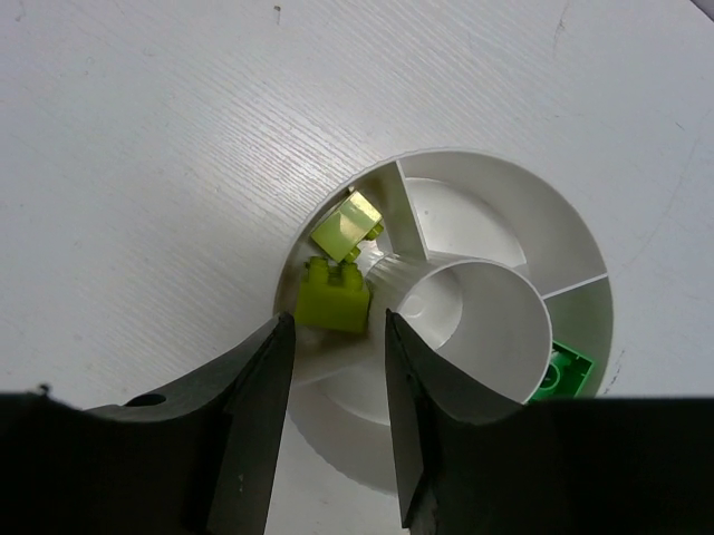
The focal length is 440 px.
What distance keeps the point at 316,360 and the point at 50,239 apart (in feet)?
0.583

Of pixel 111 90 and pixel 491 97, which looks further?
pixel 491 97

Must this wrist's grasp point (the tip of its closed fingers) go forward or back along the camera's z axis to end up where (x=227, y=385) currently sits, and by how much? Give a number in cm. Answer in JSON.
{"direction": "back", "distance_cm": 6.5}

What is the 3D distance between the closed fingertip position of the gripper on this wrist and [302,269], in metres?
0.061

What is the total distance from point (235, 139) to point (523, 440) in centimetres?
25.1

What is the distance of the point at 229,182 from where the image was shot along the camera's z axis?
25.6 centimetres

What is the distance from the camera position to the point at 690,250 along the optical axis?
0.292m

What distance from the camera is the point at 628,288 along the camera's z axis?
290 millimetres

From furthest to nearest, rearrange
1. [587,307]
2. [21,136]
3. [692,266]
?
[692,266], [21,136], [587,307]

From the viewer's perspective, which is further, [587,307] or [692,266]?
[692,266]

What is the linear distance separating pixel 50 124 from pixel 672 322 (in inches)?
16.09

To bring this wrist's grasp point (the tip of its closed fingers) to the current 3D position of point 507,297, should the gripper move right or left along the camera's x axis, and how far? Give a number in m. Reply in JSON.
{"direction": "right", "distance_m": 0.064}

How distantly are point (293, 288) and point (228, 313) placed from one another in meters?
0.080

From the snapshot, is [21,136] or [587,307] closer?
[587,307]

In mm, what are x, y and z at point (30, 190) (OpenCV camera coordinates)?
(-185, -48, 244)

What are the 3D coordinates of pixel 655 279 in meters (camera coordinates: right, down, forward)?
(0.201, 0.003, 0.291)

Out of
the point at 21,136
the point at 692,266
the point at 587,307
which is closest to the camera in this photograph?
the point at 587,307

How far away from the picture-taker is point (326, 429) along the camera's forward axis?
0.195 meters

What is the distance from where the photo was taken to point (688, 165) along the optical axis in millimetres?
287

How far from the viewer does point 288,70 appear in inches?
10.02

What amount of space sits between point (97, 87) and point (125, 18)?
4.2cm

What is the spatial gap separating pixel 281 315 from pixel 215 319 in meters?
0.137

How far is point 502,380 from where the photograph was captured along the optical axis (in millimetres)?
172

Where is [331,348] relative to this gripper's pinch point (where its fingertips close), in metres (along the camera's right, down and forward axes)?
(-0.005, 0.017, 0.047)

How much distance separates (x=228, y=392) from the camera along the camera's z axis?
0.263 ft

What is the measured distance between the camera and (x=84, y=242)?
25.0 cm

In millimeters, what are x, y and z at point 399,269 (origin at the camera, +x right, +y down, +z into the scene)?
(18, -2, 187)
